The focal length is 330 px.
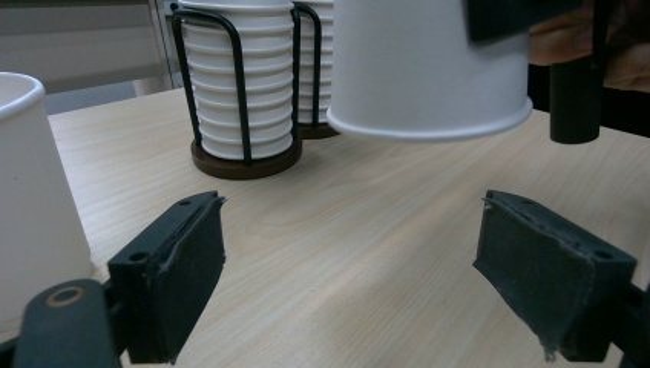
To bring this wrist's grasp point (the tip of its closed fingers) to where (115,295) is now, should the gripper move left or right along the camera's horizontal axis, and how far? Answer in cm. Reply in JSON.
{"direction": "left", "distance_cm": 5.0}

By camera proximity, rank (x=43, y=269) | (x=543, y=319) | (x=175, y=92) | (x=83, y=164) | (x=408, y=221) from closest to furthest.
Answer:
1. (x=543, y=319)
2. (x=43, y=269)
3. (x=408, y=221)
4. (x=83, y=164)
5. (x=175, y=92)

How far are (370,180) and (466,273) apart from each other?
11.7 cm

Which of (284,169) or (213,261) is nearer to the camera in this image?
(213,261)

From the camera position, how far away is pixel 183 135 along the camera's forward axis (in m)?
0.36

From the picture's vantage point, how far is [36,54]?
4.361ft

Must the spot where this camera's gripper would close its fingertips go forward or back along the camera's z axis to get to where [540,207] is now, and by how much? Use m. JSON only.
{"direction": "back", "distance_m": 0.029}

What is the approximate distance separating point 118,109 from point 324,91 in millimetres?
269

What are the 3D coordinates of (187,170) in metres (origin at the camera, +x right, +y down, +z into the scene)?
(-0.123, -0.012, 0.299)

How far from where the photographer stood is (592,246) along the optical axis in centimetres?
6.6

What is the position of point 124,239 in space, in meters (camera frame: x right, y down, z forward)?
(-0.135, 0.037, 0.223)

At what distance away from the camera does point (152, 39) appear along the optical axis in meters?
1.58

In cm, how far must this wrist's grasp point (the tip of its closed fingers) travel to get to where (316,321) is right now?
9.3

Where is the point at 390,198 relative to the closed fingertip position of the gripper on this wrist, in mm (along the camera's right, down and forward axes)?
(45, 4, 163)

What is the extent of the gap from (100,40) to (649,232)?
184.1cm

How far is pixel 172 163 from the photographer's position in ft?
1.02

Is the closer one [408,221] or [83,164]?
[408,221]

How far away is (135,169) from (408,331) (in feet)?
0.87

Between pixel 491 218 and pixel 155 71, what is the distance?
189.7cm

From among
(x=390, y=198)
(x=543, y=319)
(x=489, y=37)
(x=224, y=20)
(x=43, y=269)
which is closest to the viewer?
(x=543, y=319)

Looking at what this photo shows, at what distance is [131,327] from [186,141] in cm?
31.0

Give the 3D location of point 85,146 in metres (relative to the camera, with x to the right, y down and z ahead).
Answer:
(-0.240, -0.038, 0.331)

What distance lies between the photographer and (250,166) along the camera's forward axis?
11.25 inches

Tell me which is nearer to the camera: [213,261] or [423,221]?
[213,261]

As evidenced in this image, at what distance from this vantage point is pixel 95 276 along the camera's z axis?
0.642ft

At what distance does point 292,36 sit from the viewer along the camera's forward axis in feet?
0.89

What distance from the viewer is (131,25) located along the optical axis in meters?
1.50
